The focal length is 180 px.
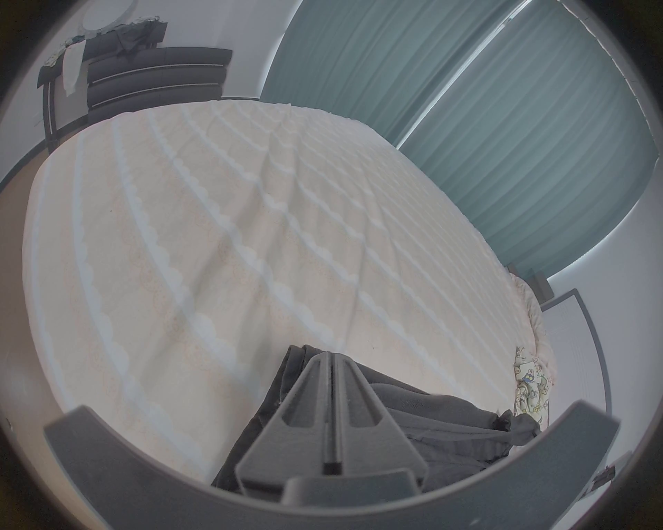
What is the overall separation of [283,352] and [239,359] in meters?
0.04

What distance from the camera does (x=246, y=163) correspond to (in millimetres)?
250

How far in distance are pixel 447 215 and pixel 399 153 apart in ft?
1.70

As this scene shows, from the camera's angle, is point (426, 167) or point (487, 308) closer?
point (487, 308)

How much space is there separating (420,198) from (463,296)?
39.0 cm

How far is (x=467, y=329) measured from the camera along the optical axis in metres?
0.31

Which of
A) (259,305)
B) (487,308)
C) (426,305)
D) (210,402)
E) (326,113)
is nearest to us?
(210,402)

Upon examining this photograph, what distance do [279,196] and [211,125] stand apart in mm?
257

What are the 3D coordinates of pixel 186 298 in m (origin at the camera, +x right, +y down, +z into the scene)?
(-0.124, 0.029, 0.127)

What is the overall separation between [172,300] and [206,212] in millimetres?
108

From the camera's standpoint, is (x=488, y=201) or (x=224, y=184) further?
(x=488, y=201)

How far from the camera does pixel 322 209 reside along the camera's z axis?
0.898 ft

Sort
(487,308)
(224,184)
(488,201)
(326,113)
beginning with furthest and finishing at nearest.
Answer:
(488,201) > (326,113) > (487,308) > (224,184)

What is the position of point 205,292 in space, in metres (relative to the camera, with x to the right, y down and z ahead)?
(-0.110, 0.025, 0.139)

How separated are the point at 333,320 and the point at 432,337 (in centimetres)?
17.8

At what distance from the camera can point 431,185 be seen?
854 millimetres

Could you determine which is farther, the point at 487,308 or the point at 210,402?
the point at 487,308

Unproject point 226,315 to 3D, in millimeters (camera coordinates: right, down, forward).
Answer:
(-90, 43, 139)

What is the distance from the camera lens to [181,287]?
12.9cm

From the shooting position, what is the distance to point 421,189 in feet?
2.20

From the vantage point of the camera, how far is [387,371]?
184 mm

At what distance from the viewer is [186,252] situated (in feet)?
0.48

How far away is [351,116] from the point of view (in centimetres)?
123.9
